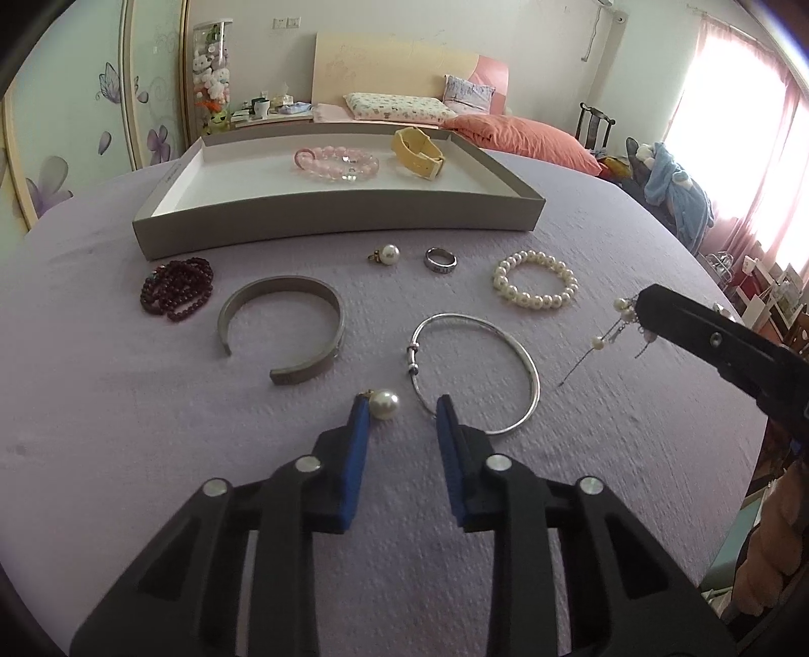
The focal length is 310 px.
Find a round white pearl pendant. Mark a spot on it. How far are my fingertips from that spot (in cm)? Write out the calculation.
Where the fingertips would meet: at (402, 410), depth ≈ 13.1 cm
Round white pearl pendant: at (383, 402), depth ≈ 12.7 cm
Ahead = object depth - fingertip depth = 12.7 - 13.1 = -0.4 cm
Right of the fingertips ≈ -0.8 cm
Down from the fingertips ≈ -0.5 cm
Distance = √(ahead² + right² + down²) = √((-0.4)² + (-0.8)² + (-0.5)²) = 1.0 cm
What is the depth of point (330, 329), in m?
0.155
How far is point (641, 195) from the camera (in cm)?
148.1
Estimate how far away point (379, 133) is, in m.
0.334
